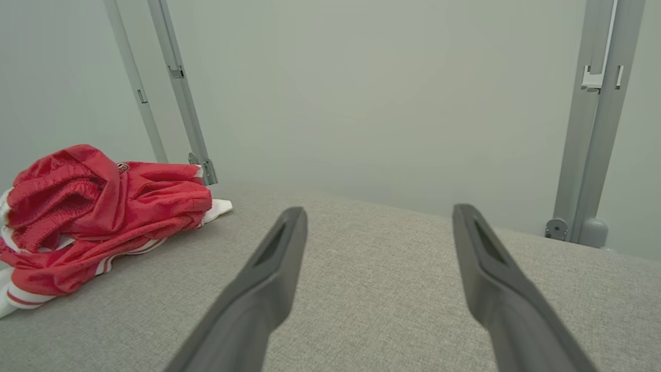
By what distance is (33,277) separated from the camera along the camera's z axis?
0.36 metres

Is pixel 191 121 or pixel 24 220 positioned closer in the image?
pixel 24 220

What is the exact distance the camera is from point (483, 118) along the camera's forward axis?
629mm

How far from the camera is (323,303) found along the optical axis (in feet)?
1.04

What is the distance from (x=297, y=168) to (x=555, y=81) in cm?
61.3

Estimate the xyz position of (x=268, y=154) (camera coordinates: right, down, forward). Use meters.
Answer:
(-0.162, -0.082, 1.000)

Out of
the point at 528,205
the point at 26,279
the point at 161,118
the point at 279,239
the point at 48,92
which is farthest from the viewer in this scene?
the point at 161,118

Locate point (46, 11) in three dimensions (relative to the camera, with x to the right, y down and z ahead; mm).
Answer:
(-596, -367, 808)

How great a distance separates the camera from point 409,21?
0.64 m

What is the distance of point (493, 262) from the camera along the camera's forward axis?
8.2 centimetres

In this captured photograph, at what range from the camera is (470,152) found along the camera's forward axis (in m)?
0.67

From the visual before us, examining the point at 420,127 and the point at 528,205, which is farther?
the point at 420,127

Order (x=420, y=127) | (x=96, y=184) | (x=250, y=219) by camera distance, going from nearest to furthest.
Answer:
(x=96, y=184)
(x=250, y=219)
(x=420, y=127)

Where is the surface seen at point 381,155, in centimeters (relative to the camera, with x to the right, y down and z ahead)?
(11.1, -6.5, 79.0)

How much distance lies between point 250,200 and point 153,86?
65.5 centimetres

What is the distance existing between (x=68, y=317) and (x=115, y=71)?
75.8 centimetres

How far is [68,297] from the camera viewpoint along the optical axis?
1.271ft

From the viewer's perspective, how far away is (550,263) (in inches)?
13.03

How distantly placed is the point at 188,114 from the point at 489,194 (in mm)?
865

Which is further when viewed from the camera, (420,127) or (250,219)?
(420,127)

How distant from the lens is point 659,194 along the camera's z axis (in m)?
0.52

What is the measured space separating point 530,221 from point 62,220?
2.277ft

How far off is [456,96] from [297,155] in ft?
1.43
